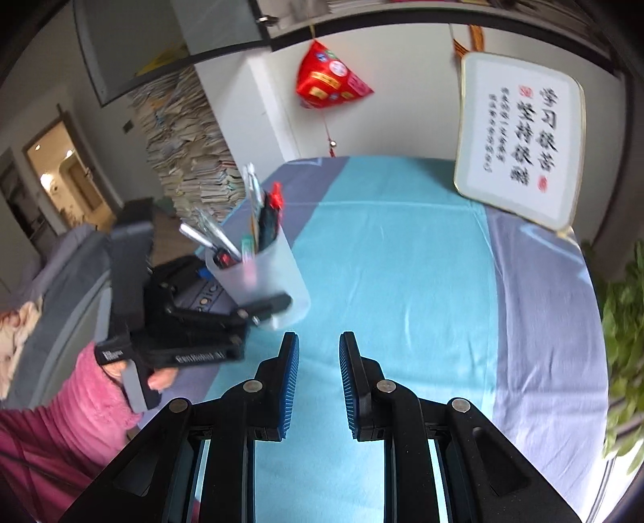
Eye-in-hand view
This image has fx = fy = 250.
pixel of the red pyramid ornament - column 329, row 81
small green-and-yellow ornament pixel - not in this picture
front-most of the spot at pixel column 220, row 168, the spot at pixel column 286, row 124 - the spot at pixel column 286, row 124
